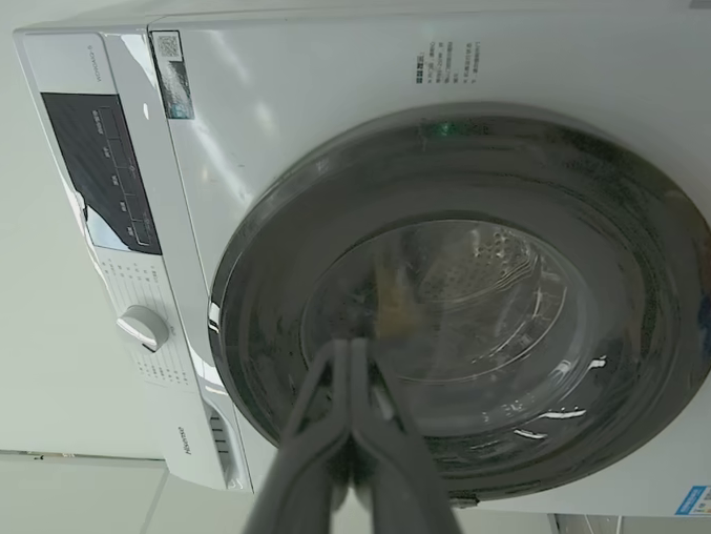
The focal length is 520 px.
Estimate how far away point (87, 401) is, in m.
1.534
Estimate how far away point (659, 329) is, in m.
0.468
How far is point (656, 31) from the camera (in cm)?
35.7
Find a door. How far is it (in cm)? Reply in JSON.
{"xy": [650, 270], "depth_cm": 43.2}
